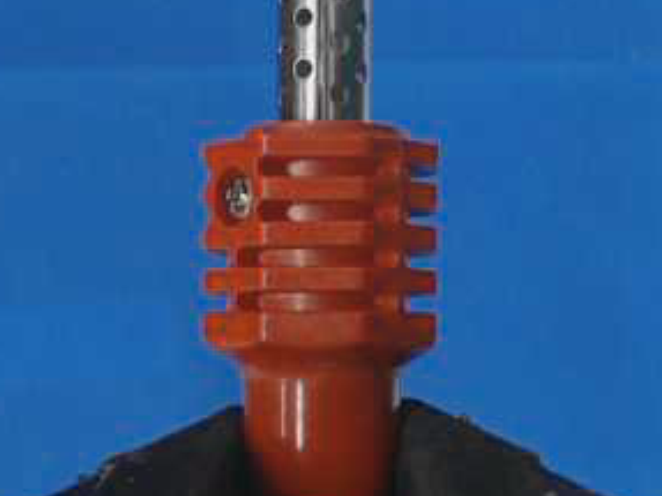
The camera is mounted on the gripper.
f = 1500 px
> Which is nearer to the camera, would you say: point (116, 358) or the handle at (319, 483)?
the handle at (319, 483)
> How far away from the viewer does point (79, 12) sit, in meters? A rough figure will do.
0.33 m
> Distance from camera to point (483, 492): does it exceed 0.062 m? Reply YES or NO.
YES
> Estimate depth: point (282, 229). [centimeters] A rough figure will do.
14 cm
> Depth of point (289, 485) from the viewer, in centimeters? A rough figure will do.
15 cm
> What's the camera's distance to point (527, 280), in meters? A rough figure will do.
0.36 m
